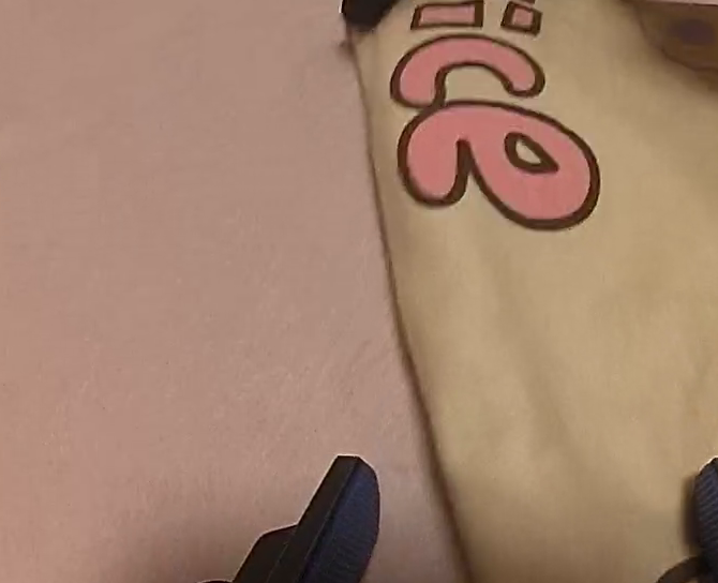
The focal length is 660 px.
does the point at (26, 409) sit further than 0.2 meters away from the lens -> No
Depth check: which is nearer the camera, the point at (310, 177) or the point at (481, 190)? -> The point at (481, 190)
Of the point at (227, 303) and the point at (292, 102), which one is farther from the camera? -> The point at (292, 102)
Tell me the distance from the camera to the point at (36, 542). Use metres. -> 0.110 meters
